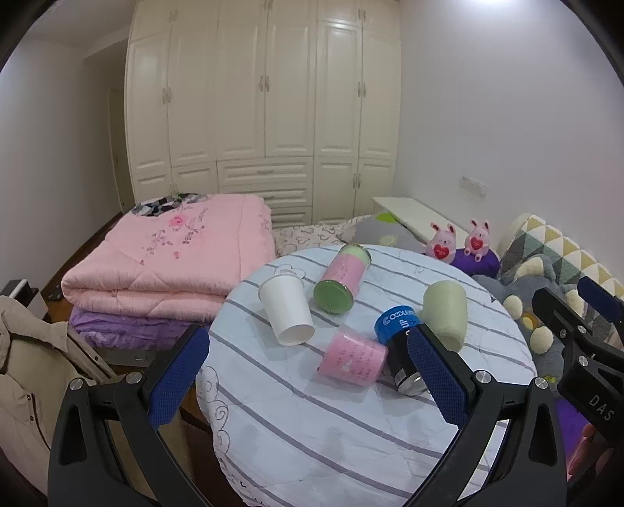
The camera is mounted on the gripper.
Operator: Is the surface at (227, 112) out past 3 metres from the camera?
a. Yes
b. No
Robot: b
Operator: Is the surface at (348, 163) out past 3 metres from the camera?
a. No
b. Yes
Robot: a
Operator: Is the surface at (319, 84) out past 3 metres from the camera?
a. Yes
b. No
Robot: b
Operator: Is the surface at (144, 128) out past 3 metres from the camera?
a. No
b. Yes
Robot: a
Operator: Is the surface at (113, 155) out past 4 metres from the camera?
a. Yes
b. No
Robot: b
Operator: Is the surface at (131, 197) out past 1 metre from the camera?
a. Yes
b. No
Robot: a
